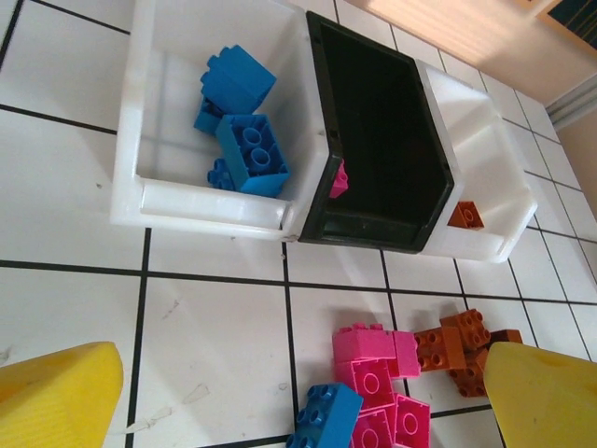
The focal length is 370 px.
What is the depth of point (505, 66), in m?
0.633
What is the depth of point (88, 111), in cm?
25.2
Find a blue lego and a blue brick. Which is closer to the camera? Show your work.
Blue lego: at (326, 424), depth: about 21.3 cm
Blue brick: at (257, 167), depth: about 23.5 cm
Depths: 21.3 < 23.5
Answer: blue lego
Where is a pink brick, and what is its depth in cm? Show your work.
Pixel: (355, 343)
Edges: (333, 344), (393, 339)
Span in pixels = sqrt((393 - 333)^2 + (344 - 339)^2) = 60 px
Real span: about 4.2 cm
Distance = focal length * real span / span in pixels = 370 * 4.2 / 60 = 25.9 cm
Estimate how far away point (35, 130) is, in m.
0.231
